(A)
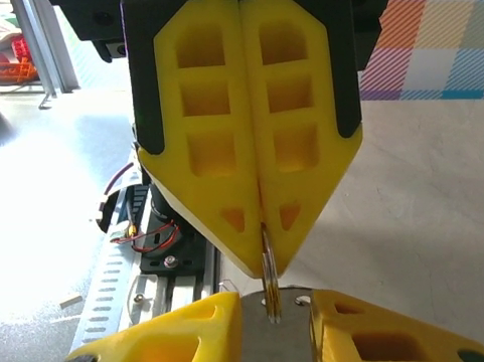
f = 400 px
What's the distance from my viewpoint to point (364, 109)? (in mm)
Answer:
682 millimeters.
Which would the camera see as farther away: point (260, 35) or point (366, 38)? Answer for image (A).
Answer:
Point (366, 38).
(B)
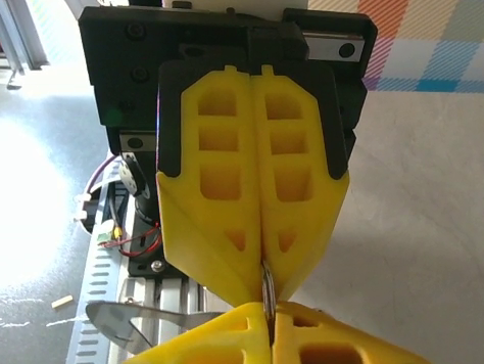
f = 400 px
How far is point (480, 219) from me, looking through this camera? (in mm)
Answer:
554 millimeters.
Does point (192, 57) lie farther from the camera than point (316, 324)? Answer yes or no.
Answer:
Yes.
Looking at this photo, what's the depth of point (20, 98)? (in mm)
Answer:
651 millimeters.
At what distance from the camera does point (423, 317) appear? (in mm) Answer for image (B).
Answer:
459 millimeters.
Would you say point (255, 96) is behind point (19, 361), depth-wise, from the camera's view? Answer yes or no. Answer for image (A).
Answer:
No.
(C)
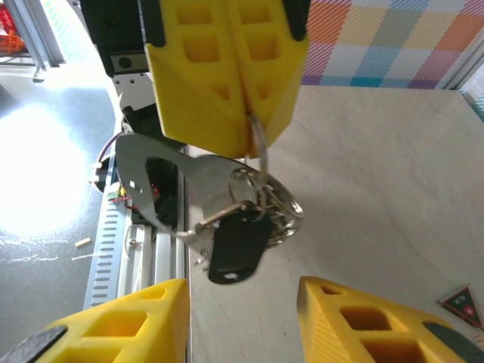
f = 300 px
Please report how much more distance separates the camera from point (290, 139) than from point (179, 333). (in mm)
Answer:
521 millimeters.
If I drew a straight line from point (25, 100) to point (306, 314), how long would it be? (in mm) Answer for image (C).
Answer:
691 millimeters.
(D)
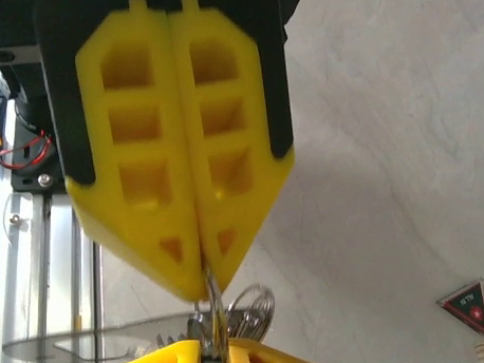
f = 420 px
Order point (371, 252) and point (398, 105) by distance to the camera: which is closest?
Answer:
Point (371, 252).
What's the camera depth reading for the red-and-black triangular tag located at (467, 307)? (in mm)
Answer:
476 millimeters.
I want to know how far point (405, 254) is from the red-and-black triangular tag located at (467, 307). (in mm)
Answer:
86 millimeters.
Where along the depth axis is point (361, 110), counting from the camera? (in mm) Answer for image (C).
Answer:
684 millimeters.
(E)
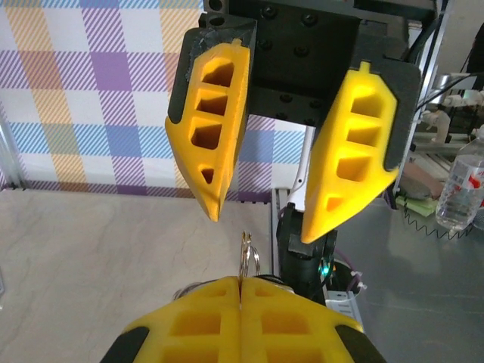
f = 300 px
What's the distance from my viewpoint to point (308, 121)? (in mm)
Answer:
163 millimeters.
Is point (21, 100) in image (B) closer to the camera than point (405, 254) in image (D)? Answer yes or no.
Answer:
No.
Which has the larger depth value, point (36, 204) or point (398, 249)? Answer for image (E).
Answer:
Point (36, 204).
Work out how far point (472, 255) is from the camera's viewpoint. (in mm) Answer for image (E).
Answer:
582 millimeters.
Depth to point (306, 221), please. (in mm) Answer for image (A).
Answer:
89 millimeters.
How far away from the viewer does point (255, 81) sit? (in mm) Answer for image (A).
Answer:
86 millimeters.
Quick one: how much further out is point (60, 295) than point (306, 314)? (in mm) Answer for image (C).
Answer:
307 millimeters.
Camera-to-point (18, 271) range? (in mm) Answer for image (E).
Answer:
532 millimeters.
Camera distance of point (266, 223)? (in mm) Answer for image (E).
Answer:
674 millimeters.
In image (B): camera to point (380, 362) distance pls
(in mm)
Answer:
64 millimeters.
